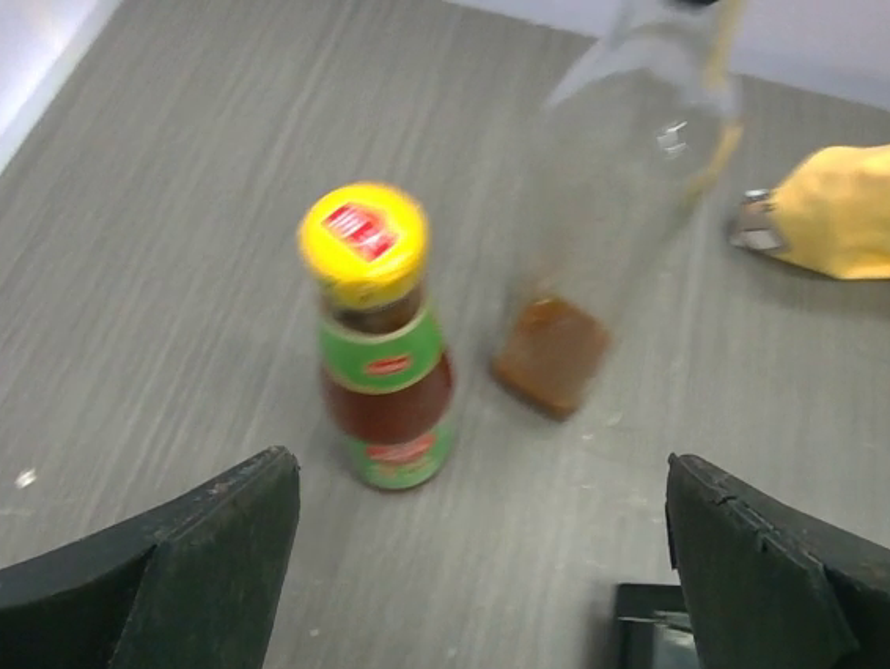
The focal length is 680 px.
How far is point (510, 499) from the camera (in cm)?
34.6
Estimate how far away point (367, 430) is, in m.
0.26
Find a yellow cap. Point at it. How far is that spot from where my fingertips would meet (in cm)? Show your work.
Where the fingertips would meet: pixel (480, 463), depth ≈ 14.9 cm
Yellow cap: pixel (365, 224), depth ≈ 17.8 cm
Ahead = object depth - fingertip depth = 17.8 - 14.9 = 2.9 cm
Right of the fingertips ≈ -3.1 cm
Down from the fingertips ≈ -5.9 cm
Distance = √(ahead² + right² + down²) = √(2.9² + (-3.1)² + (-5.9)²) = 7.3 cm
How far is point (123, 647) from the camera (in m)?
0.08
